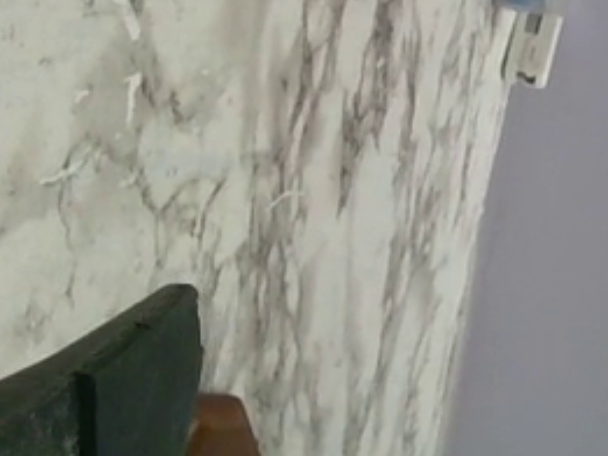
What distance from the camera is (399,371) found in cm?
69.6

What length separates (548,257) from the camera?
2.739ft

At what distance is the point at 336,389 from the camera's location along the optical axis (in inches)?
22.69

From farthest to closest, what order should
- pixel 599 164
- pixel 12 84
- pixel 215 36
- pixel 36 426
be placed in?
1. pixel 599 164
2. pixel 215 36
3. pixel 12 84
4. pixel 36 426

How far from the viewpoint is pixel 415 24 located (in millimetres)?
560

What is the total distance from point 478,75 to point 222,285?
0.373 meters

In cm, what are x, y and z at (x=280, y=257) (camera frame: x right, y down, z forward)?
(-1.1, 1.4, 46.4)

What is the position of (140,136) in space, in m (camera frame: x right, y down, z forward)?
(-0.057, -0.033, 0.338)

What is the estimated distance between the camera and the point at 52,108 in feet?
0.969

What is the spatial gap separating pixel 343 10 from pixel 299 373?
0.200 m

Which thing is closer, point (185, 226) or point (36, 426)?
point (36, 426)

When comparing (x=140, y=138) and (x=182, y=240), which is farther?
(x=182, y=240)

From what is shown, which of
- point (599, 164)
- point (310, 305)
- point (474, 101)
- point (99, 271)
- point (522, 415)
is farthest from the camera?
point (522, 415)

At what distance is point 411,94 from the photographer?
580 millimetres

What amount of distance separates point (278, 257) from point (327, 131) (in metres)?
0.071

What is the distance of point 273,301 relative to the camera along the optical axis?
0.467 m

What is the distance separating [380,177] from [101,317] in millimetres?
260

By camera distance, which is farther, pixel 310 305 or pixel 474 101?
pixel 474 101

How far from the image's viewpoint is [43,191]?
0.985 ft

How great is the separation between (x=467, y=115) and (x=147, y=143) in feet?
1.334

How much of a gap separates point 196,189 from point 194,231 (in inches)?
0.70

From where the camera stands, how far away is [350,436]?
0.620 meters

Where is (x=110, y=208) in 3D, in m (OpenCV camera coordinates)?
(-0.066, -0.007, 0.332)
